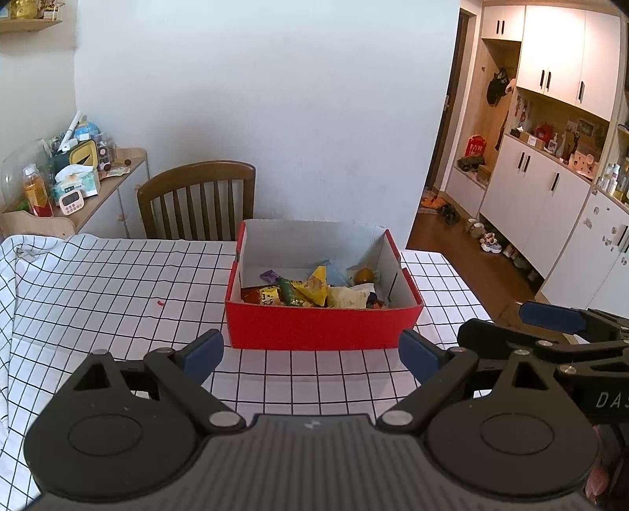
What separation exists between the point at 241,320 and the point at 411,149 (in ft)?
3.77

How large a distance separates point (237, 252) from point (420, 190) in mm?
1158

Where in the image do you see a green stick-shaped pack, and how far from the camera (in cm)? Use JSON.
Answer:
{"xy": [289, 293], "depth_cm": 44.1}

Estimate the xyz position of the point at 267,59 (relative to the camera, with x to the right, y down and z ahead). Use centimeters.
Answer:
(-16.4, -75.9, 90.6)

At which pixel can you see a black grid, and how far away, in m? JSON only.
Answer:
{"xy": [117, 282], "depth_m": 0.502}

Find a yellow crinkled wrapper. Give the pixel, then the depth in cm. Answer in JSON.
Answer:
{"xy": [316, 284], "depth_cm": 44.3}

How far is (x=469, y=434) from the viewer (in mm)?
49

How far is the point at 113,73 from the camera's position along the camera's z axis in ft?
2.61

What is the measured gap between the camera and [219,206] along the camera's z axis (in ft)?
3.56

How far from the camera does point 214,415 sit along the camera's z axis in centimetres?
6.0

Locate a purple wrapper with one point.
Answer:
(269, 275)

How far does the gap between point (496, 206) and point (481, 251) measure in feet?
1.41

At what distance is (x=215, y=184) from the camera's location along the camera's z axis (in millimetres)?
1031

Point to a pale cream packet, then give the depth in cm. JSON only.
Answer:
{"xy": [348, 296], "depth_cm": 43.4}

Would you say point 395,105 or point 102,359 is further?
point 395,105

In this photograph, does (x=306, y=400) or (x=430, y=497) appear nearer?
(x=430, y=497)

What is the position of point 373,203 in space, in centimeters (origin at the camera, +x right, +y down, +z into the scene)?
(29.4, -28.2, 136.3)

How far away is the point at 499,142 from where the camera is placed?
2115 millimetres

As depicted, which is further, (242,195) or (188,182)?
(242,195)

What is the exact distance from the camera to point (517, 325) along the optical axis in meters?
0.55

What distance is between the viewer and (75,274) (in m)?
0.50

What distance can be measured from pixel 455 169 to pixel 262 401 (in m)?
3.08
